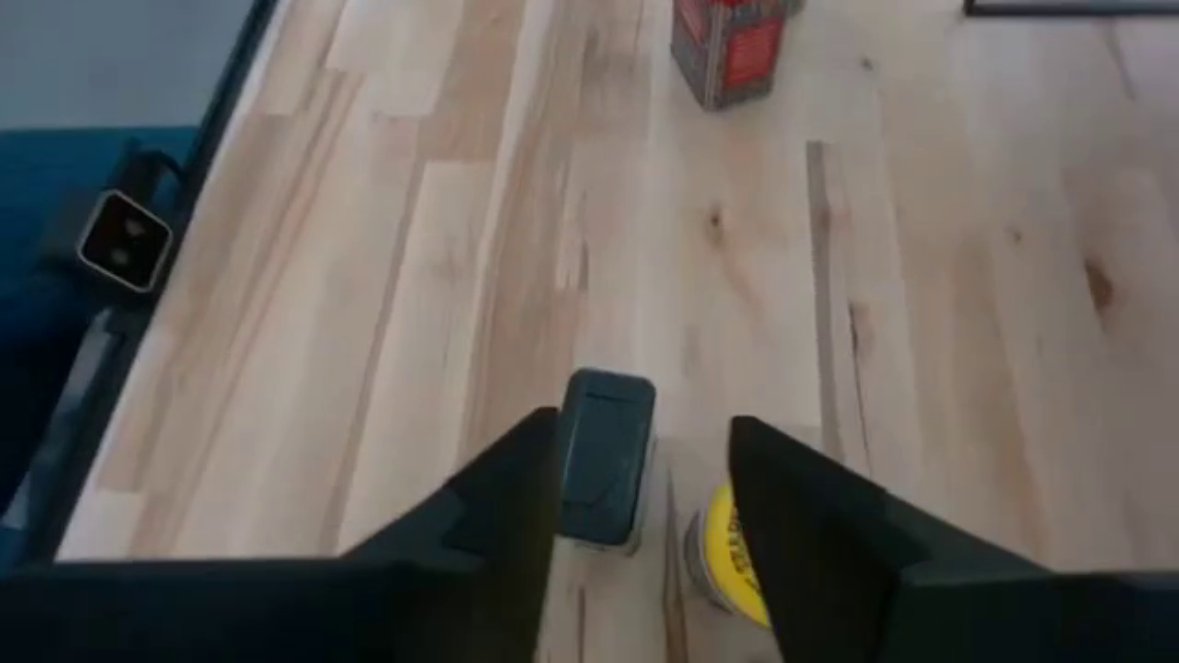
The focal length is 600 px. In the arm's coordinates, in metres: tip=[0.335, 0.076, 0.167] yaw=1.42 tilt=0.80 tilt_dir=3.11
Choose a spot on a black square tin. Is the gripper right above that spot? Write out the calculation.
Black square tin: at (605, 457)
Spot straight below the gripper: (661, 540)
Error right in the image ≈ -0.017 m
Error up in the image ≈ 0.018 m
Image right, in the arm's axes = (cos(yaw), sin(yaw)) = (cos(1.42), sin(1.42)) = (0.150, 0.989)
Image up, in the arm's axes = (-sin(yaw), cos(yaw)) = (-0.989, 0.150)
Move = error right · image right + error up · image up = -0.017 · (0.150, 0.989) + 0.018 · (-0.989, 0.150) = (-0.020, -0.014) m
New position = tip + move = (0.335, 0.076) + (-0.020, -0.014) = (0.315, 0.062) m
Length of the move = √((-0.020)² + (-0.014)²) = 0.024 m
Lined up (within 0.02 m)? 0.024 ≥ 0.02, so no
